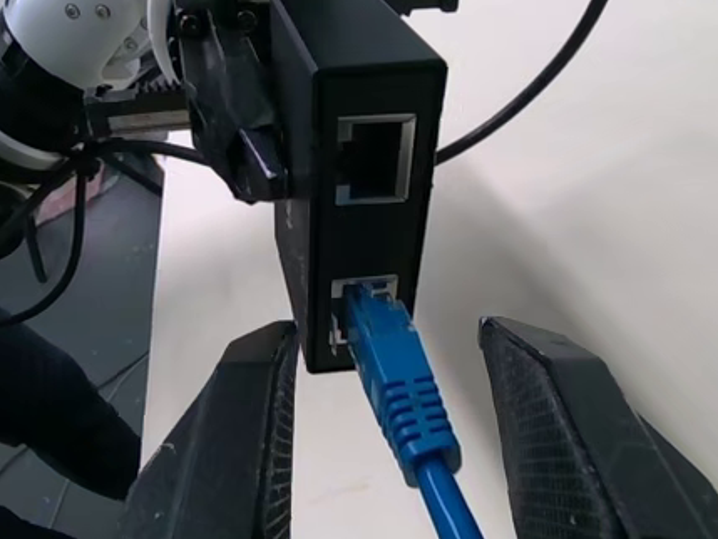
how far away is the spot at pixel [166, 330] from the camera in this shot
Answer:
342mm.
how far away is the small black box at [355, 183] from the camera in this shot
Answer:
109mm.
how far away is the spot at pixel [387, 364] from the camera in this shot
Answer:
102mm.
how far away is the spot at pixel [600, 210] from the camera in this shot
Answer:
290mm.
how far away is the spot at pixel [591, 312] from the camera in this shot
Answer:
255mm.
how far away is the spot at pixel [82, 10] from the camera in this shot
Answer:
240mm.
